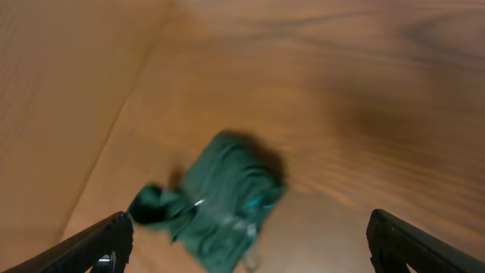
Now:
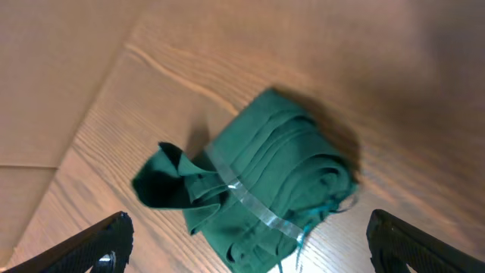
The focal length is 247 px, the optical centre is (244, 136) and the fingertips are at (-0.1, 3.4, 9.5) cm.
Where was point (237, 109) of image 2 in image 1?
[200, 150]
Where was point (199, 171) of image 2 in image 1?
[176, 196]
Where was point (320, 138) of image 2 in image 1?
[254, 157]
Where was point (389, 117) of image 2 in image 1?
[296, 137]
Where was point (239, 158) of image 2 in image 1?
[203, 182]
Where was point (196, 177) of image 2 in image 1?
[174, 202]
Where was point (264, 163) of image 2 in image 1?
[220, 181]
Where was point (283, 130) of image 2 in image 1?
[228, 157]
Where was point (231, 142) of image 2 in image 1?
[196, 173]
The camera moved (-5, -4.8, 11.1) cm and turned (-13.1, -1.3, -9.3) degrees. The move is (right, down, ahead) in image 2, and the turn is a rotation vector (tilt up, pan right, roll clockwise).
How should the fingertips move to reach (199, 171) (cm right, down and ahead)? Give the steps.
In image 1: (176, 196)
Lens distortion: small
Corrected for the turn = (176, 196) rotated by (13.1, 1.3, 9.3) degrees = (179, 128)
Shift in y = 128 - 171 = -43 px
Pixels from centre = 128 - 136 = -8 px
Depth = (focal length * move down - pixels from centre * move ahead) / shift = (247 * (-4.8) - (-8) * 11.1) / (-43) = (-1185.6 - (-88.8)) / (-43) = -1096.8 / (-43) = 25.5 cm
Right of the camera = (x - centre x) * depth / focal length = (199 - 244) * 25.5 / 247 = -4.6 cm
Down from the camera = (y - centre y) * depth / focal length = (171 - 136) * 25.5 / 247 = 3.6 cm
From the fingertips = (right, down, depth) - fingertips = (-4.6, 3.6, 25.5) - (-0.1, 3.4, 9.5) = (-4.5, 0.2, 16.0) cm
Would the fingertips close on that exact spot? no
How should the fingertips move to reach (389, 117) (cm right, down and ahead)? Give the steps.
In image 1: (296, 137)
Lens distortion: small
Corrected for the turn = (296, 137) rotated by (13.1, 1.3, 9.3) degrees = (307, 89)
Shift in x = 307 - 389 = -82 px
Pixels from centre = 307 - 244 = 63 px
Depth = (focal length * move right - pixels from centre * move ahead) / shift = (247 * (-5) - 63 * 11.1) / (-82) = (-1235 - 699.3) / (-82) = -1934.3 / (-82) = 23.6 cm
Right of the camera = (x - centre x) * depth / focal length = (389 - 244) * 23.6 / 247 = 13.9 cm
Down from the camera = (y - centre y) * depth / focal length = (117 - 136) * 23.6 / 247 = -1.8 cm
From the fingertips = (right, down, depth) - fingertips = (13.9, -1.8, 23.6) - (-0.1, 3.4, 9.5) = (14.0, -5.2, 14.1) cm
Would the fingertips close on that exact spot? no
